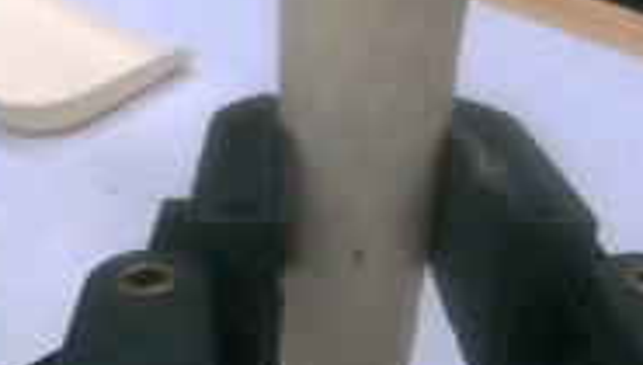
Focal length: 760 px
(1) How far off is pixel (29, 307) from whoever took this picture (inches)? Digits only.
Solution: 11.0
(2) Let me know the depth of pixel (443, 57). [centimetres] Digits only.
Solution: 8.9
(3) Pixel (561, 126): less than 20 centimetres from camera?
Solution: No.
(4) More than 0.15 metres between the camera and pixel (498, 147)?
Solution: No.
